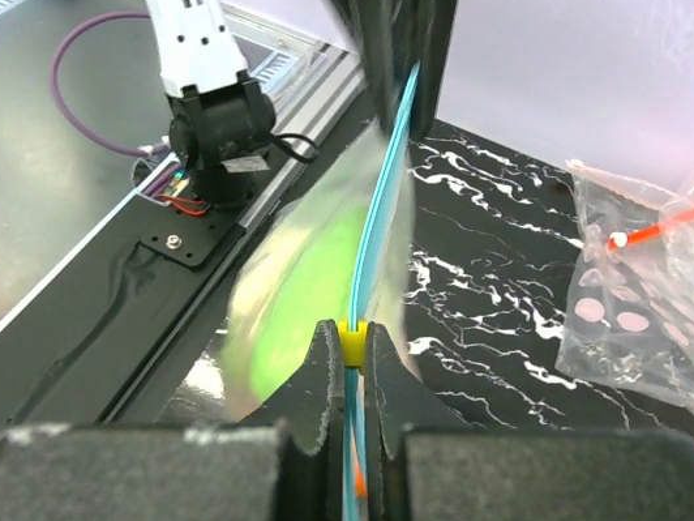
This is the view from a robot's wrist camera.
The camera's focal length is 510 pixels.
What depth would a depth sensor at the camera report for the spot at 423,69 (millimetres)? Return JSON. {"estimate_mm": 130}
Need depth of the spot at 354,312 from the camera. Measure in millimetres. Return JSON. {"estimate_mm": 137}
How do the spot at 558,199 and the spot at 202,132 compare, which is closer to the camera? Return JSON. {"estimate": "spot at 202,132"}
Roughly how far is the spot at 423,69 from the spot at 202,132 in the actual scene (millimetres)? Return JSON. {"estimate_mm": 335}
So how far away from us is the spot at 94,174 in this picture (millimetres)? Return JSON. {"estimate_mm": 559}
